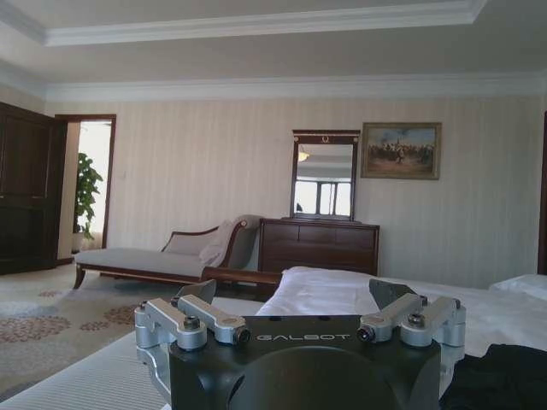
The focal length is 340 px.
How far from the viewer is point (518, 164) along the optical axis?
10.965 ft

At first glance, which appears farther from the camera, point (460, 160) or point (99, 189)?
point (99, 189)

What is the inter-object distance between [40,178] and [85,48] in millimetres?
1816

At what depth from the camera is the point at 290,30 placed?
2.839 m

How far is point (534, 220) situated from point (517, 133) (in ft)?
2.909

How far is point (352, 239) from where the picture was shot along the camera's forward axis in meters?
3.178

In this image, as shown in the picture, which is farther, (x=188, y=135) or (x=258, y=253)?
(x=188, y=135)

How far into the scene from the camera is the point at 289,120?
3.830 meters

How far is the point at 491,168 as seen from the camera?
3.390m

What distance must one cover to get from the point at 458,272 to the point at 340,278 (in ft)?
8.201

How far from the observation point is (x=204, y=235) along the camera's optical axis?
12.600 ft

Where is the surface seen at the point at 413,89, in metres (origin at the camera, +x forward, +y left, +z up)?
(3.569, -1.483, 1.285)

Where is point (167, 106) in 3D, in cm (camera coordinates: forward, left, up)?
(413.7, 131.0, 127.4)

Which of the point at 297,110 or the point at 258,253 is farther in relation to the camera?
the point at 297,110

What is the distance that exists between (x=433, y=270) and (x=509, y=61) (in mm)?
2129

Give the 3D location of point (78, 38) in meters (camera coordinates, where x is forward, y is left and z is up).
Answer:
(3.255, 1.911, 1.667)

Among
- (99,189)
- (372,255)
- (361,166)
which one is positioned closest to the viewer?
(372,255)

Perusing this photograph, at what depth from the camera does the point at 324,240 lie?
323.0 cm

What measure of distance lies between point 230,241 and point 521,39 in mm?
3021

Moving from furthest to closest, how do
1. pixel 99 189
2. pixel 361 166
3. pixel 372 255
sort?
pixel 99 189 > pixel 361 166 > pixel 372 255

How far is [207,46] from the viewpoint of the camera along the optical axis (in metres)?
3.196

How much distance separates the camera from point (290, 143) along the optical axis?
3819 mm

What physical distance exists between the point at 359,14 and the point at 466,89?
153.7cm
